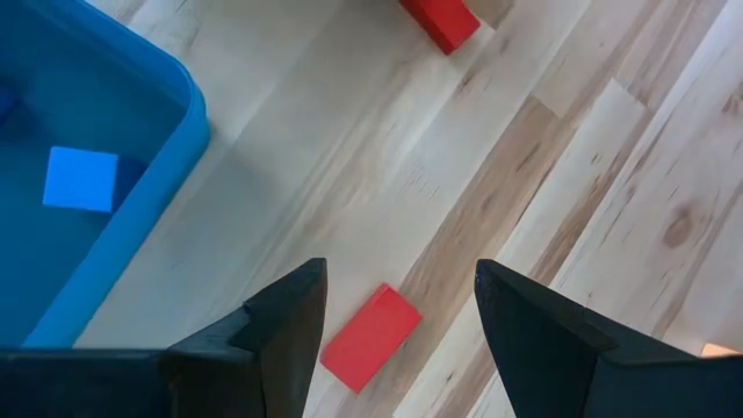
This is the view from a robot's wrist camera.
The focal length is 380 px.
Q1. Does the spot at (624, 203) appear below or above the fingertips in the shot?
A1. In the shot, the spot at (624, 203) is above the fingertips.

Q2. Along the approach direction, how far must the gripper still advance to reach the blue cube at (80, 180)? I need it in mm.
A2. The blue cube at (80, 180) is 79 millimeters ahead.

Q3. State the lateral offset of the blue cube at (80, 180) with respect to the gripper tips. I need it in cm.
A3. Something like 15 centimeters to the left.

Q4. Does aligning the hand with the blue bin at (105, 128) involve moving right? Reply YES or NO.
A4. NO

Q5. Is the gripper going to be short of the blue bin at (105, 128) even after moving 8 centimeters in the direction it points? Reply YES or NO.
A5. YES

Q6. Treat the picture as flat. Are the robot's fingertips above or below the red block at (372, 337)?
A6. In the picture, the robot's fingertips are above the red block at (372, 337).

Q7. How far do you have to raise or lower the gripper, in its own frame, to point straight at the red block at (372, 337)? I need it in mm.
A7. Move 90 millimeters down.

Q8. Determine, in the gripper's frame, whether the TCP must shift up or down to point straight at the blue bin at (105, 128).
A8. It's up.

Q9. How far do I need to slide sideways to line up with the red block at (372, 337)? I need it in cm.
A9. 1 centimeter to the left, approximately.

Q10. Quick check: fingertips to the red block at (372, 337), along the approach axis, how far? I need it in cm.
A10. Something like 9 centimeters.

